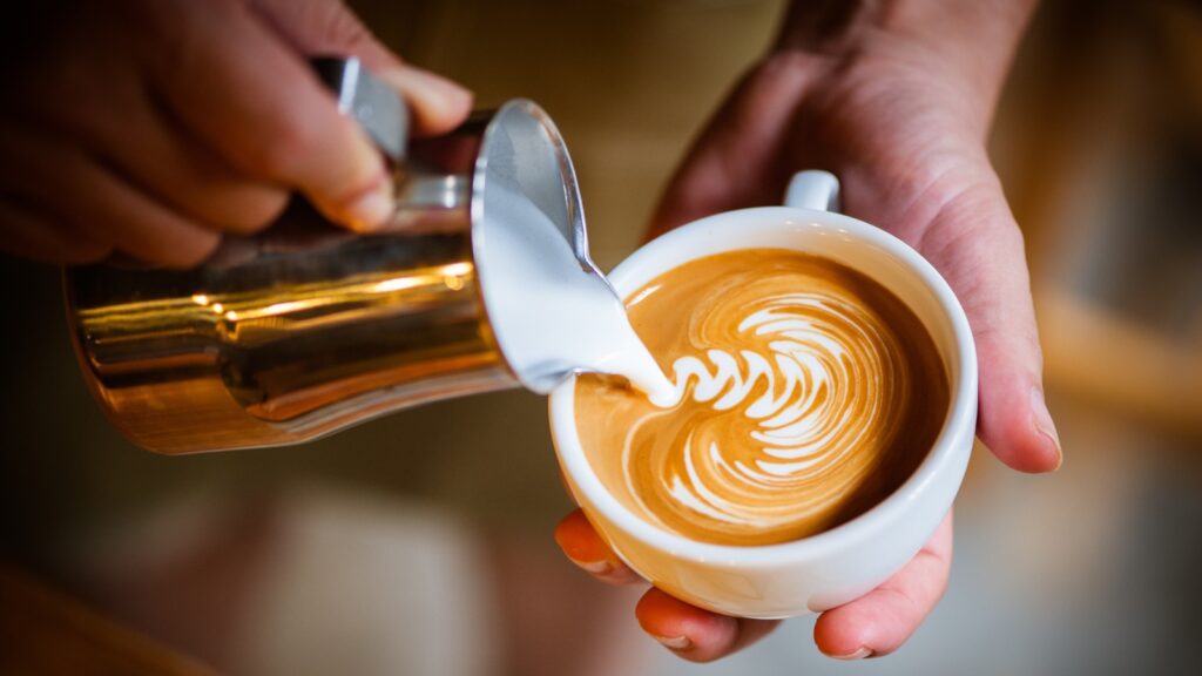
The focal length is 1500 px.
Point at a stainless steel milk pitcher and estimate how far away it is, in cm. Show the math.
Pixel: (324, 295)
Endpoints: (105, 406), (573, 173)
Size in pixels = √((573 − 105)² + (406 − 173)²) = 523 px
Physical size ≈ 11.6 cm
Depth = focal length × physical size ÷ size in pixels = 1500 × 11.6 ÷ 523 = 33.3 cm
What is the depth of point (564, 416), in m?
0.374
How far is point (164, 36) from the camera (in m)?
0.304
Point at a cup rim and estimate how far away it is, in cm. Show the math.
Pixel: (830, 535)
Endpoints: (585, 495), (963, 311)
Size in pixels = √((963 − 585)² + (495 − 311)²) = 420 px
Physical size ≈ 10.0 cm
Depth = focal length × physical size ÷ size in pixels = 1500 × 10.0 ÷ 420 = 35.7 cm
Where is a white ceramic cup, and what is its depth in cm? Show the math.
Pixel: (836, 546)
Endpoints: (738, 615), (836, 182)
Size in pixels = √((836 − 738)² + (615 − 182)²) = 444 px
Physical size ≈ 10.6 cm
Depth = focal length × physical size ÷ size in pixels = 1500 × 10.6 ÷ 444 = 35.8 cm
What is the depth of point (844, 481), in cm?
36.4
